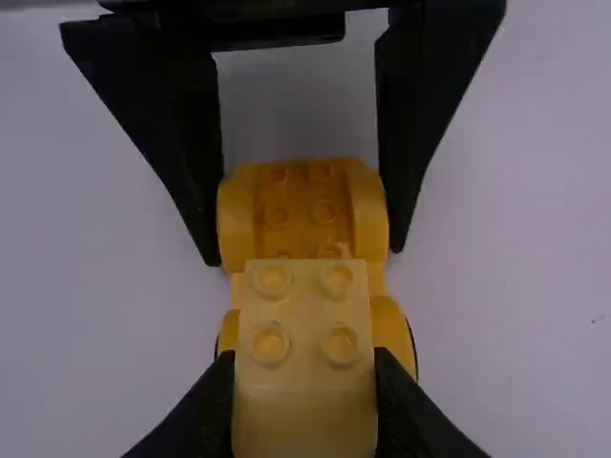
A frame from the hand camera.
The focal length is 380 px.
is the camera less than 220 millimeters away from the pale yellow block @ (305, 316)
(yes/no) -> yes
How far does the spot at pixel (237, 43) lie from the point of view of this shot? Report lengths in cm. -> The camera is separated from the spot at pixel (237, 43) by 13.1 centimeters.
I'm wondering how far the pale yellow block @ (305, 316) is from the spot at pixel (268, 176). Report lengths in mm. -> The estimated distance from the pale yellow block @ (305, 316) to the spot at pixel (268, 176) is 58 millimeters.
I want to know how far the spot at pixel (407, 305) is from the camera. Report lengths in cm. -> Relative to the camera, the spot at pixel (407, 305) sits at a depth of 14.0 centimeters.
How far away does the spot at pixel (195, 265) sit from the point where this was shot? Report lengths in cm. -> Looking through the camera, the spot at pixel (195, 265) is about 14.7 centimeters away.
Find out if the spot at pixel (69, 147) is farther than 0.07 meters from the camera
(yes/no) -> yes
